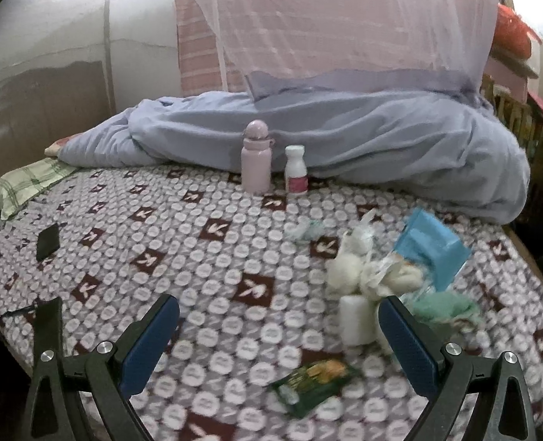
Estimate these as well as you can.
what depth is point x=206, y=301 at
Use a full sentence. The z-distance from the camera to point x=206, y=301 is 30.1 cm.
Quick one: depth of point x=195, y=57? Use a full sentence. As far as I can tell, point x=195, y=57 is 125.3 cm from the camera.
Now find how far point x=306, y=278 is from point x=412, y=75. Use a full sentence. The segment joining point x=412, y=75 and point x=306, y=278 has a length of 59.3 cm.
